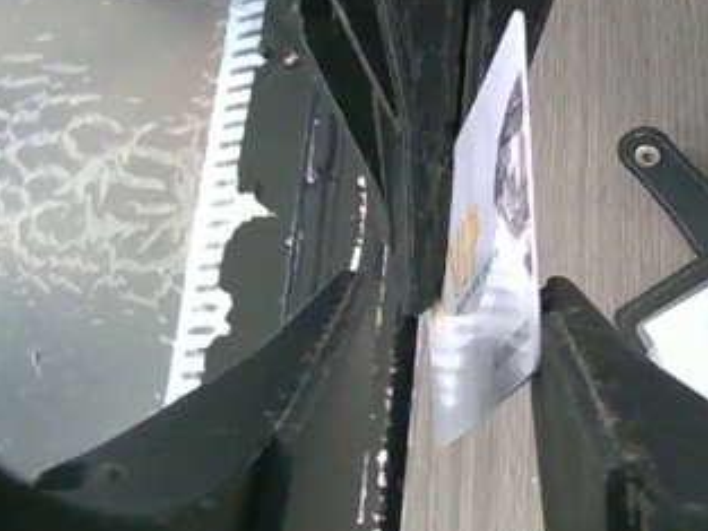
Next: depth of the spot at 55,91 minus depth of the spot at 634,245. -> 231 millimeters
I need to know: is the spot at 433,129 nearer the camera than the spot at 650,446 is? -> Nope
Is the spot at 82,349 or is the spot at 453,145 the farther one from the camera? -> The spot at 82,349
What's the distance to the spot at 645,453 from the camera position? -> 78 millimeters
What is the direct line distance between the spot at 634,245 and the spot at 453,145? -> 219 millimeters
